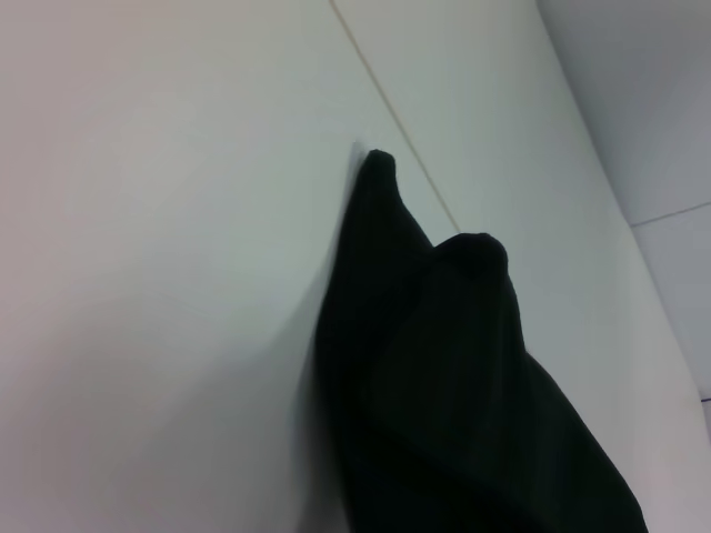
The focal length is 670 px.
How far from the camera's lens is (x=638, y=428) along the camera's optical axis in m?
0.626

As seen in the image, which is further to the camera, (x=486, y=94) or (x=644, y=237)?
(x=644, y=237)

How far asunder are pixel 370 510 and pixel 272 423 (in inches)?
1.97

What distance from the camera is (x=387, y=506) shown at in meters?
0.218

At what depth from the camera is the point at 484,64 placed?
0.517 m

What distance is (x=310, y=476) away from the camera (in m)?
0.198

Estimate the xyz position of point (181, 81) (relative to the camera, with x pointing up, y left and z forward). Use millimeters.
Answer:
(55, 48, 198)

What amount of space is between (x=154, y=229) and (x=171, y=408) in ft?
0.148

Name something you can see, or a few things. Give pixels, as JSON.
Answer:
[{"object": "lifted black fabric", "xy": [444, 390]}]

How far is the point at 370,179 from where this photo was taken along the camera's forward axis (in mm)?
280

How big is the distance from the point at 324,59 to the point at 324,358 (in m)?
0.134

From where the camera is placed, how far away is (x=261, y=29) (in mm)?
246

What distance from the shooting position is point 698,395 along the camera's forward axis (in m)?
1.110

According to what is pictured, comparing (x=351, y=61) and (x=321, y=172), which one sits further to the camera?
(x=351, y=61)

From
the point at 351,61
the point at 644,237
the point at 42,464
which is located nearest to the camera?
the point at 42,464

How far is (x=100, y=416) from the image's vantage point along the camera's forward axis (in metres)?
0.143

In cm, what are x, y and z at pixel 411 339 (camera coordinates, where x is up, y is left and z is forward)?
(-2.6, -2.4, 25.1)

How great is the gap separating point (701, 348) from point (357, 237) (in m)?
1.005
